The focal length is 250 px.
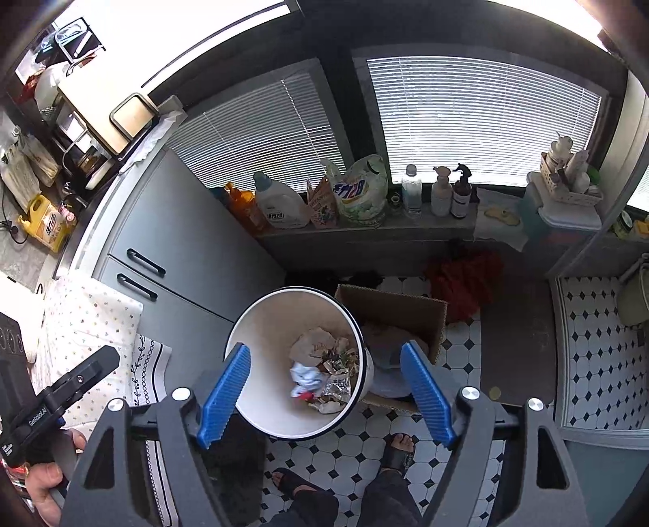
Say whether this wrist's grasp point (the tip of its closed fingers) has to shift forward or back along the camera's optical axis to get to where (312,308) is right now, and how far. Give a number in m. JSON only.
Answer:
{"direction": "forward", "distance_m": 0.315}

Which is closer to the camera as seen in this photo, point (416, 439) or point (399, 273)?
point (416, 439)

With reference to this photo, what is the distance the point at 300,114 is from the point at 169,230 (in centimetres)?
46.2

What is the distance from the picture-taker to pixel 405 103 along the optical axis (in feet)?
1.593

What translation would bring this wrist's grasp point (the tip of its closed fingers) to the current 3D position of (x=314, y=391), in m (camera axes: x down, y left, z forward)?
(0.213, 0.024, 0.380)

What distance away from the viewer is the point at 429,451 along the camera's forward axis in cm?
73.2

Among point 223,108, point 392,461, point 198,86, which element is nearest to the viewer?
point 198,86

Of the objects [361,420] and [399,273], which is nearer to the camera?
[361,420]

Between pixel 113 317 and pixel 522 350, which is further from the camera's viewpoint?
pixel 522 350

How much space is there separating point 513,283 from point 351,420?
932mm

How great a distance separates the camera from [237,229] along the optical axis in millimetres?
819

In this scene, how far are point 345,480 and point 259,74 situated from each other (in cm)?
139.9

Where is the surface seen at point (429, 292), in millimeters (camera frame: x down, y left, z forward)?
(65, -457, 1018)

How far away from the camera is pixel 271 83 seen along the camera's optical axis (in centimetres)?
47.8

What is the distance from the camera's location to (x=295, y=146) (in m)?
0.677

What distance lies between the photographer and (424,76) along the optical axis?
40.1 centimetres

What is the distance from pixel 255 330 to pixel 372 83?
0.609m

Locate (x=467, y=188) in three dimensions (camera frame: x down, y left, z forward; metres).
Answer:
(-0.257, -0.409, 0.595)

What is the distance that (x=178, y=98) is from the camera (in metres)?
0.487

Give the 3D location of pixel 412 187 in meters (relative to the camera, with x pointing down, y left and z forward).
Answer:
(-0.256, -0.251, 0.646)

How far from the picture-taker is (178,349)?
57.2 cm

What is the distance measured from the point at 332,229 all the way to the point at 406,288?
45.9 centimetres

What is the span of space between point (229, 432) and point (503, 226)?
1.165m

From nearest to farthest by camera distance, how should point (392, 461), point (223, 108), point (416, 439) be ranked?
point (223, 108) < point (392, 461) < point (416, 439)

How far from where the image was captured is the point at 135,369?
0.416m

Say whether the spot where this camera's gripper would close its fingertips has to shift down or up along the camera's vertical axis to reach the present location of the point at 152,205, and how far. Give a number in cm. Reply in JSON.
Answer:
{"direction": "up", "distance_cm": 21.3}

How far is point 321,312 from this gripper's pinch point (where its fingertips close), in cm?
32.6
